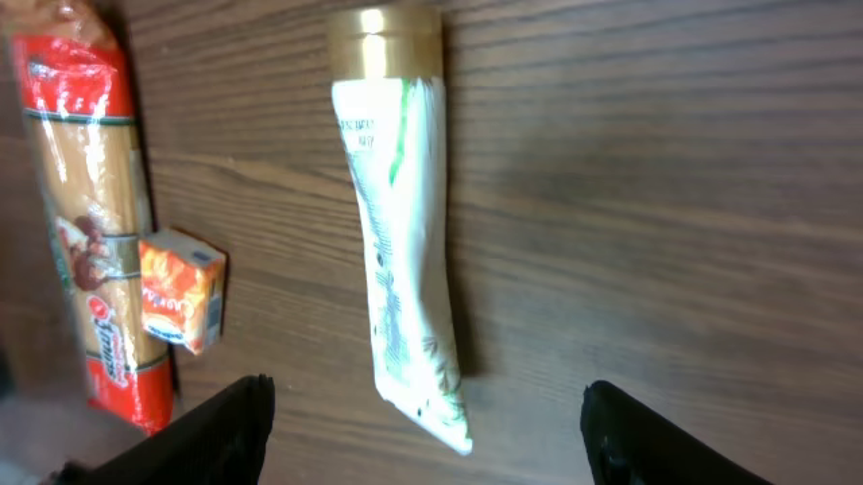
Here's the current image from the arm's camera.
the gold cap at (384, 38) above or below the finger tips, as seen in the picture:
above
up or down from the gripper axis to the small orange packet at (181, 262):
down
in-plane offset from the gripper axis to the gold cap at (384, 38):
left 1.7 cm and up 7.2 cm
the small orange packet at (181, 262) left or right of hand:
left
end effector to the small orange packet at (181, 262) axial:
16.9 cm
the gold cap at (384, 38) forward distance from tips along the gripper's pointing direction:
10.9 cm
